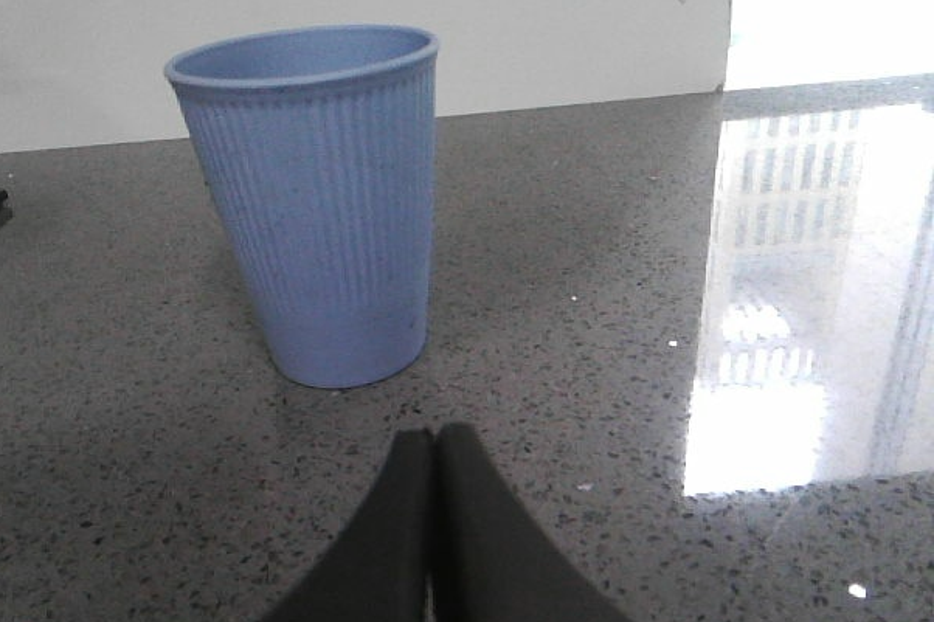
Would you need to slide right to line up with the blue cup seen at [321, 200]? No
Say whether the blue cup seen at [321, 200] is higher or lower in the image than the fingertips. Higher
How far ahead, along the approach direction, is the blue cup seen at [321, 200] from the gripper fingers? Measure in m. 0.114 m
